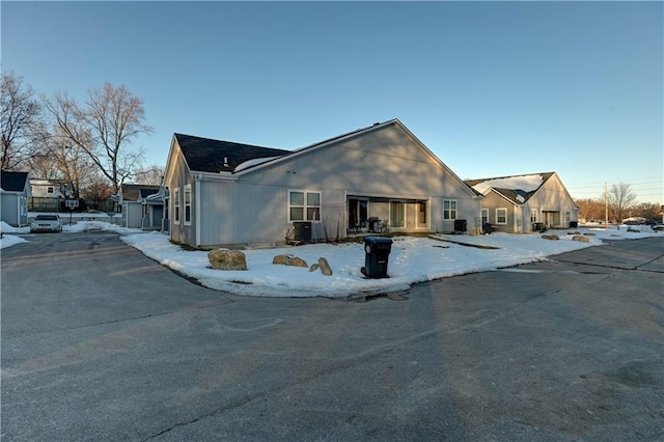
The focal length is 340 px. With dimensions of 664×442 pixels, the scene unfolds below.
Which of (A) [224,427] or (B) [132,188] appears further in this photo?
(B) [132,188]

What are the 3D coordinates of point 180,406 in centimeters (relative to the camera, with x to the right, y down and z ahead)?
(-125, 153, 281)

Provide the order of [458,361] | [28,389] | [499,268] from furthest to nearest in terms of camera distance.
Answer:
1. [499,268]
2. [458,361]
3. [28,389]

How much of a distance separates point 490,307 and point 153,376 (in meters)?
5.50

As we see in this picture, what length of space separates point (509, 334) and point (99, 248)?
53.0 ft

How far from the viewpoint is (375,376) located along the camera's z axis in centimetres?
344

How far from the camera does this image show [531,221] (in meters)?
33.6

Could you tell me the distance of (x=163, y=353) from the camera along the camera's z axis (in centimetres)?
393

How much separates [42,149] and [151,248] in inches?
1530

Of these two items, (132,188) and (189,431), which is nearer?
(189,431)

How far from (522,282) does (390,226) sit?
40.3 feet

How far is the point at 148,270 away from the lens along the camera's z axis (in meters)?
9.39

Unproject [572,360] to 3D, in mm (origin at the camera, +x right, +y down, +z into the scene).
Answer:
(2755, 1601, 3916)

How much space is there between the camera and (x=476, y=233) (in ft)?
74.5

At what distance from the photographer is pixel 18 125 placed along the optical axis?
119 feet

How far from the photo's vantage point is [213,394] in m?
3.00

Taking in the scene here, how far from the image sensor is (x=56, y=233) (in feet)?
82.0

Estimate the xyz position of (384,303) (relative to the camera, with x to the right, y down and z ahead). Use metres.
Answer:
(1.00, 1.57, 6.50)

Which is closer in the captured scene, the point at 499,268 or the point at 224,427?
the point at 224,427

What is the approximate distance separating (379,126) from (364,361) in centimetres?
1583

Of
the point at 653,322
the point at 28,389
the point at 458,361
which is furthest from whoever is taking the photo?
the point at 653,322

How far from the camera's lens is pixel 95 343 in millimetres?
4172

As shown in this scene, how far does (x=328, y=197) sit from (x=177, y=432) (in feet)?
46.2
